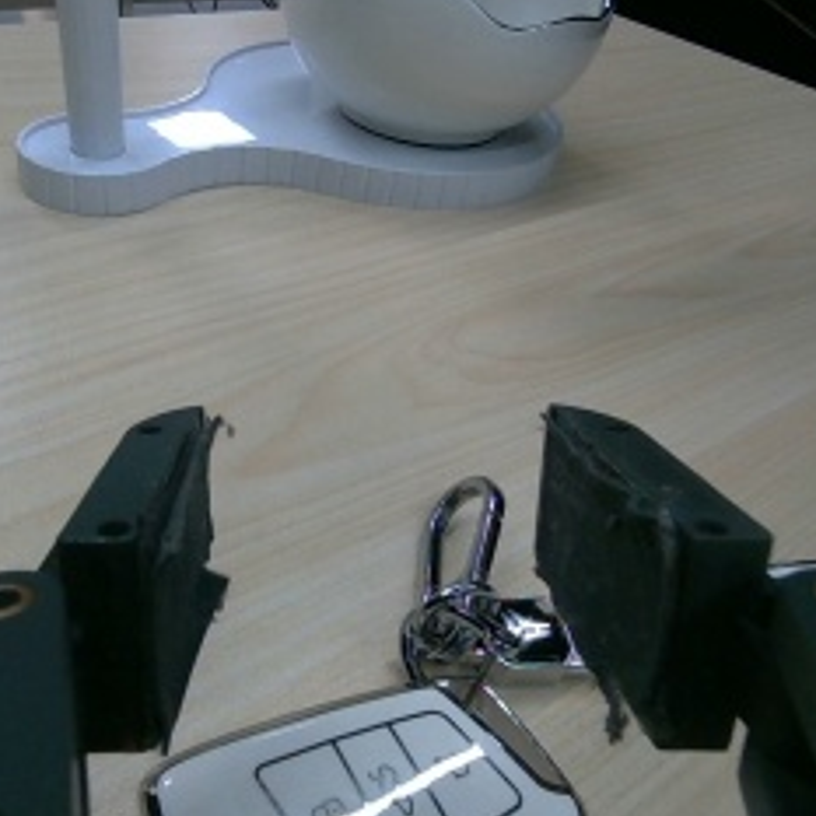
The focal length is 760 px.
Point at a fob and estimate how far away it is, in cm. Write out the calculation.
Position in the image: (393, 761)
Opposite edges: (176, 758), (548, 758)
Size in the image = 548 - 176 = 372 px
Actual size ≈ 6.0 cm
Distance = focal length · actual size / size in the image = 760 · 6.0 / 372 = 12.3 cm
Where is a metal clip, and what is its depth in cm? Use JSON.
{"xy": [471, 628], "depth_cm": 14.3}
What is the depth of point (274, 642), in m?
0.152
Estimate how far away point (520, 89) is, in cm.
28.5
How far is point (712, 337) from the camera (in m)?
0.259
